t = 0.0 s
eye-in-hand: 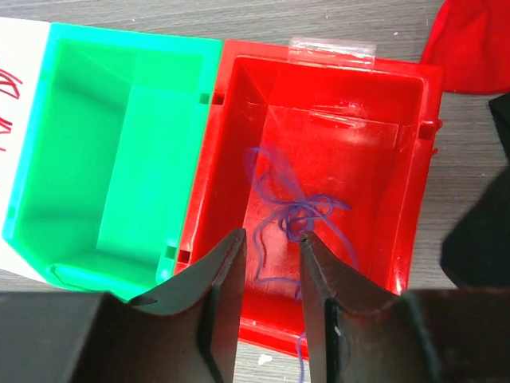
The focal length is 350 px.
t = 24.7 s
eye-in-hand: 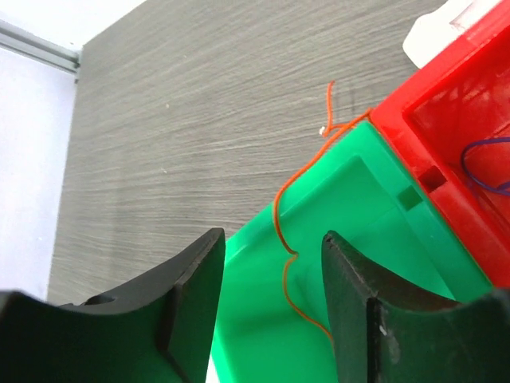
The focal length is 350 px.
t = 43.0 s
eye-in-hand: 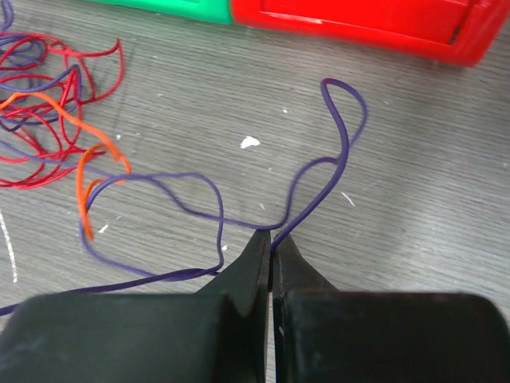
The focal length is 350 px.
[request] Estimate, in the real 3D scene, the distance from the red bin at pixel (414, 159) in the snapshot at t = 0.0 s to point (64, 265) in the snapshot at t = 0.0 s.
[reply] about 24.3 cm
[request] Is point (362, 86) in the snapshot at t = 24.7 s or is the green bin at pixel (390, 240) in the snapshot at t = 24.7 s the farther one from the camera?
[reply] point (362, 86) in the snapshot at t = 24.7 s
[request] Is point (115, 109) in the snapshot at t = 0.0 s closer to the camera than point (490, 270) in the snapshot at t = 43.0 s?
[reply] no
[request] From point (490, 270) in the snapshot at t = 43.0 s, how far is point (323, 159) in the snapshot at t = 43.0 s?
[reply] about 10.7 cm
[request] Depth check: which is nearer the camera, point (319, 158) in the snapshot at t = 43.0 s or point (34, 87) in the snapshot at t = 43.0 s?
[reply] point (319, 158) in the snapshot at t = 43.0 s
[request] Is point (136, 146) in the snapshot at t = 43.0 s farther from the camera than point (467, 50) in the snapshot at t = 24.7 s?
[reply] yes
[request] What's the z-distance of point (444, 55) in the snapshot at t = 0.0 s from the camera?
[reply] about 22.3 cm
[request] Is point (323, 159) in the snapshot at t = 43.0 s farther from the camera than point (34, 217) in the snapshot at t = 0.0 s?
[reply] no
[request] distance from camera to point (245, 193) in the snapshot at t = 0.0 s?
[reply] about 25.1 cm
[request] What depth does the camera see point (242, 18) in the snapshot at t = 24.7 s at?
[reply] about 31.0 cm
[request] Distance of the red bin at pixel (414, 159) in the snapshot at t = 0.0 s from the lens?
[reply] about 16.6 cm
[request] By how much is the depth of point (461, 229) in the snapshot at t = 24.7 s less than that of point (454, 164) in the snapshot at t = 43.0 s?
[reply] 7.8 cm
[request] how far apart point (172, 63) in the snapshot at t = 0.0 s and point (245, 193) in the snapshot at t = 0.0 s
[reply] about 9.9 cm
